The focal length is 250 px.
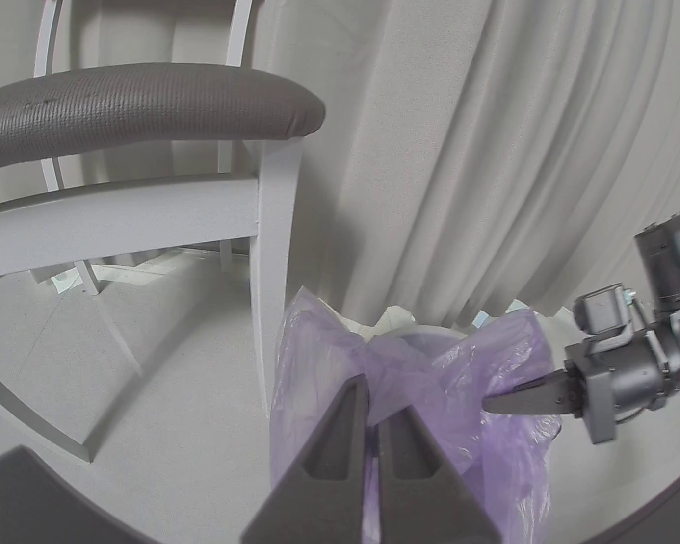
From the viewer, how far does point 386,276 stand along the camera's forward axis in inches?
18.15

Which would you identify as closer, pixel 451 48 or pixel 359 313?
pixel 451 48

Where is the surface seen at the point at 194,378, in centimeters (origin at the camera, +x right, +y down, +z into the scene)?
(-26.1, 19.3, 41.1)

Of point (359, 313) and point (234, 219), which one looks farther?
point (359, 313)

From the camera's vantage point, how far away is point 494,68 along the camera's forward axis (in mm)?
285

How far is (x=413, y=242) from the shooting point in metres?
0.492

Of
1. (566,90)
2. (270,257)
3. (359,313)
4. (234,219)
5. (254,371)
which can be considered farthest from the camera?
(359,313)

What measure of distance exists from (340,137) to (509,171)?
0.902 feet

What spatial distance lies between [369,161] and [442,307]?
34.0 cm

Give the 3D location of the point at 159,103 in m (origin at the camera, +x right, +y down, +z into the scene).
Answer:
(-0.078, -0.068, 0.081)

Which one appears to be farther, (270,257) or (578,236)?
(578,236)

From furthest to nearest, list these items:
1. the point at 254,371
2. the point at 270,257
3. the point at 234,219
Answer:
the point at 254,371, the point at 270,257, the point at 234,219

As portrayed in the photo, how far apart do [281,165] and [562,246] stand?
78.2 cm

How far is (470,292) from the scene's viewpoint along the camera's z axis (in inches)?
19.59

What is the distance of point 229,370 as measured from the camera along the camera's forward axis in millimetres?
443

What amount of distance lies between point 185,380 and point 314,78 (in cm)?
51.8

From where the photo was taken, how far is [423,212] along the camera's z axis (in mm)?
451

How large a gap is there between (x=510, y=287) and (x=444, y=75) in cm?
56.1

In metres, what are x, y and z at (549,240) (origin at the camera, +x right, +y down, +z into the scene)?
(0.514, -0.070, 0.501)

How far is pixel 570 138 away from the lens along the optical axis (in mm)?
302

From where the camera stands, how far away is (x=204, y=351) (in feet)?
1.493

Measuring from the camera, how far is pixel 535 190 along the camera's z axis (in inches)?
14.98

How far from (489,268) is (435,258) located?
0.435 feet
